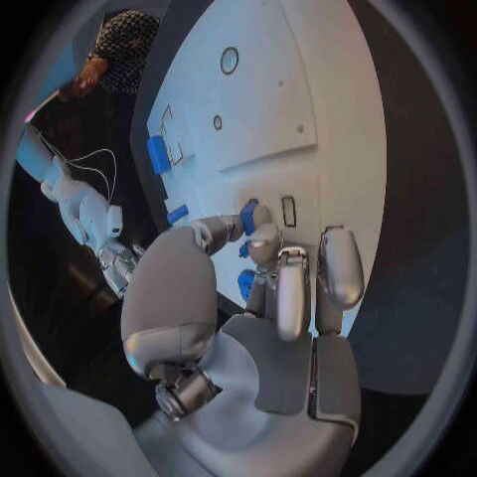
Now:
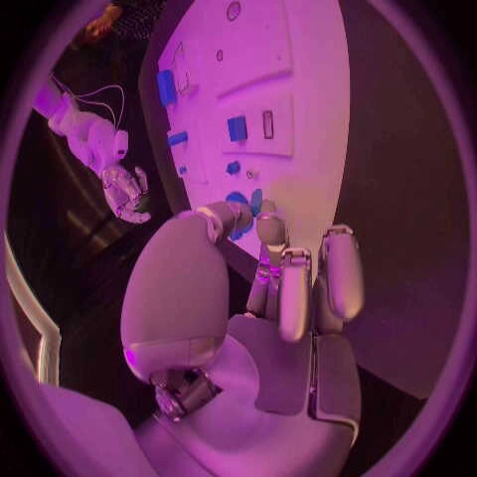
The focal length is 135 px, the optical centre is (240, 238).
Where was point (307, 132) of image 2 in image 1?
[336, 218]
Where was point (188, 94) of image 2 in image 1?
[183, 166]
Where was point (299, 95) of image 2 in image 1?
[326, 175]
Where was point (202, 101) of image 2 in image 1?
[201, 176]
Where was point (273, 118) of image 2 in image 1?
[296, 205]
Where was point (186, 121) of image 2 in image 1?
[184, 195]
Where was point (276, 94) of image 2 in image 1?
[298, 175]
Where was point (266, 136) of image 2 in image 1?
[287, 224]
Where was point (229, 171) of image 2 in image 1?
[243, 257]
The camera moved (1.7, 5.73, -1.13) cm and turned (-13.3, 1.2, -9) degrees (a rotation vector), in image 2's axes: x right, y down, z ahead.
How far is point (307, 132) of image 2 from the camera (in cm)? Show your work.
Same point in image 1: (336, 218)
Lens distortion: too large to triangulate
Depth by eye ≈ 10.3 cm
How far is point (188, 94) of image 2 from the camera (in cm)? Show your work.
Same point in image 1: (183, 166)
Lens distortion: too large to triangulate
Depth by eye ≈ 18.4 cm
